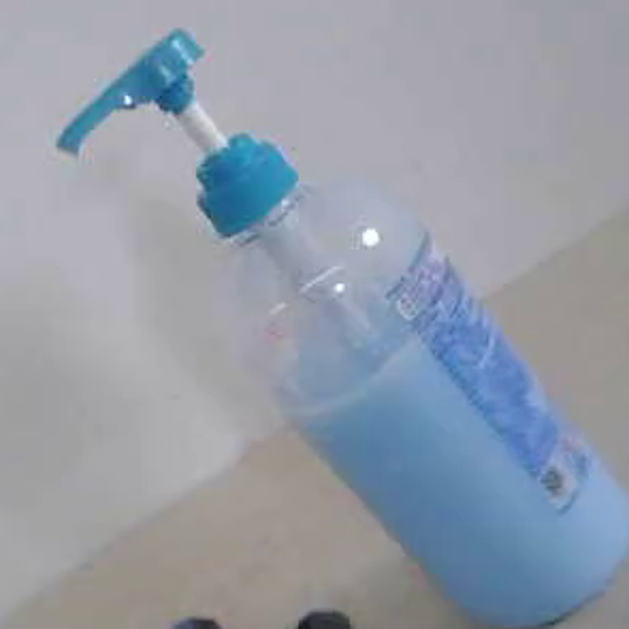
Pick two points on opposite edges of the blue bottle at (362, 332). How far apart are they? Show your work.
Physical size ~ 26.4 cm
Opposite edges: (138, 62), (585, 600)
Size in pixels = sqrt((585 - 138)**2 + (600 - 62)**2) = 699 px
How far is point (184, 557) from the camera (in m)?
0.710
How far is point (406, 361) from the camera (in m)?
0.358
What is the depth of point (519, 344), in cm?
63.0
